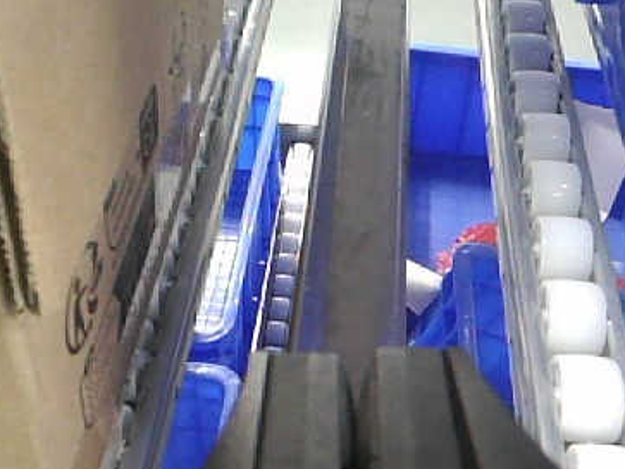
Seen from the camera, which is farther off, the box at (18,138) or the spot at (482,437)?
The box at (18,138).
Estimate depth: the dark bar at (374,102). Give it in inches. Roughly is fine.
17 inches.
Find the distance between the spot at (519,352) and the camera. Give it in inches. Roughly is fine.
13 inches.
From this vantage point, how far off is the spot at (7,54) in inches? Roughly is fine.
6 inches.
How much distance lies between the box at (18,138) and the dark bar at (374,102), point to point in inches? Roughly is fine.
11 inches.
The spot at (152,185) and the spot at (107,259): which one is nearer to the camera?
The spot at (107,259).
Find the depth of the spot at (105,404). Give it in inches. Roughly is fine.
11 inches.
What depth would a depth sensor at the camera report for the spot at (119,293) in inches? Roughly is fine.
11 inches.
